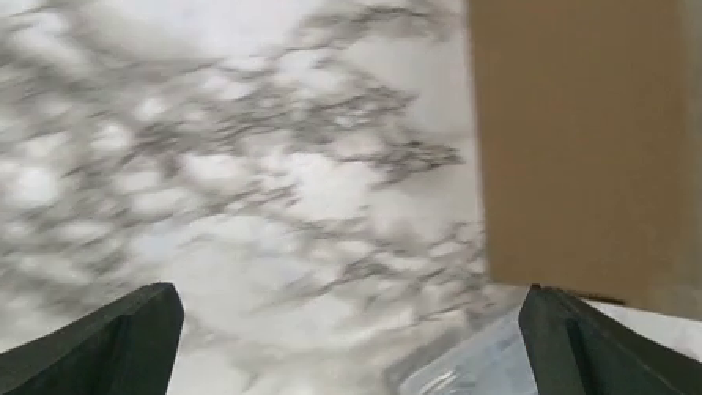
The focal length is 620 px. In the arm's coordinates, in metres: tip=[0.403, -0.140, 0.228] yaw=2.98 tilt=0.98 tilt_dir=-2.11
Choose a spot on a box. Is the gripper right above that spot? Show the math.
Box: pixel (631, 24)
Going straight down, the gripper lands at: (177, 258)
Error right in the image ≈ 0.186 m
Error up in the image ≈ 0.116 m
Image right, in the arm's axes = (cos(yaw), sin(yaw)) = (cos(2.98), sin(2.98)) = (-0.987, 0.161)
Image up, in the arm's axes = (-sin(yaw), cos(yaw)) = (-0.161, -0.987)
Move = error right × image right + error up × image up = 0.186 × (-0.987, 0.161) + 0.116 × (-0.161, -0.987) = (-0.202, -0.085) m
Goal = tip + move = (0.403, -0.140) + (-0.202, -0.085) = (0.201, -0.225) m
Length of the move = √((-0.202)² + (-0.085)²) = 0.219 m
Lined up (within 0.02 m)? 0.219 ≥ 0.02, so no
